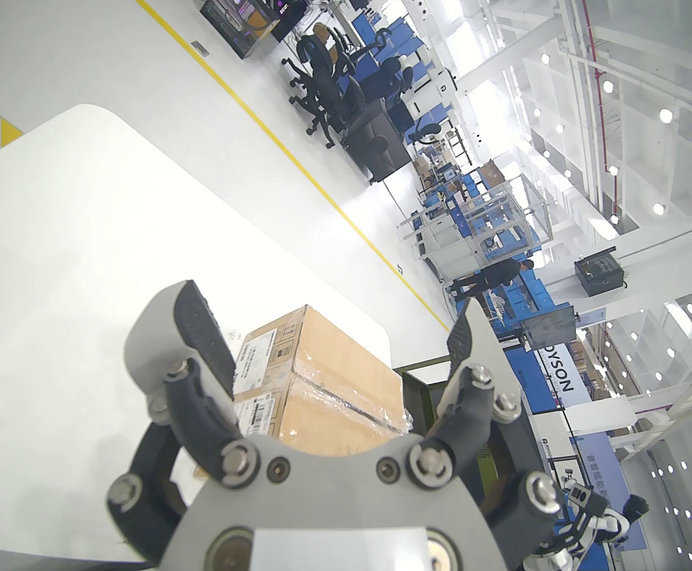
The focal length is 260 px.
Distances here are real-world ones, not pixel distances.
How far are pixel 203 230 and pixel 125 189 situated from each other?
0.362ft

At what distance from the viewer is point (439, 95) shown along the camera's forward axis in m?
3.012

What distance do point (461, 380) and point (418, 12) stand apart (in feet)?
16.084

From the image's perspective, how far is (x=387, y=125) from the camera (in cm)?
298.4

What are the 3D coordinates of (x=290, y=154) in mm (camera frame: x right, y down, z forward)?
(-364, -1052, 2024)

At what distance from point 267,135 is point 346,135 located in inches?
57.30

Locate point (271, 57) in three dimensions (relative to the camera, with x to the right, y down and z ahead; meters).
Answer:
(-0.620, -2.176, 2.329)

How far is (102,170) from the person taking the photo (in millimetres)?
309

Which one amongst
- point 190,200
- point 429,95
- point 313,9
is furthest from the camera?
point 429,95

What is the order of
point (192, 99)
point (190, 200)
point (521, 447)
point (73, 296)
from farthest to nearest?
1. point (192, 99)
2. point (190, 200)
3. point (73, 296)
4. point (521, 447)

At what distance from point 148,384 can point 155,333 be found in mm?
16

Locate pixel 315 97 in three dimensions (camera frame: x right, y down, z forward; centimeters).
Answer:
(-21.4, -192.0, 254.4)

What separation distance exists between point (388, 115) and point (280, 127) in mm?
1580

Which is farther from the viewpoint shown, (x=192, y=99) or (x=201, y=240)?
(x=192, y=99)

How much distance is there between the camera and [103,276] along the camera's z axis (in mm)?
284

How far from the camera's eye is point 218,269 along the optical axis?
40.5 cm

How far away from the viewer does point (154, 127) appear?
112.6 centimetres

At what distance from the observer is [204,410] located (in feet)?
0.227

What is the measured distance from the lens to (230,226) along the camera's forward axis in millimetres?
447

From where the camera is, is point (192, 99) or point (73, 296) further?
point (192, 99)

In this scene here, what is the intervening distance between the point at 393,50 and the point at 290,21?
3.868 feet

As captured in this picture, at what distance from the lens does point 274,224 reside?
1.599m

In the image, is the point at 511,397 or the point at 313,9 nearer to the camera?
the point at 511,397
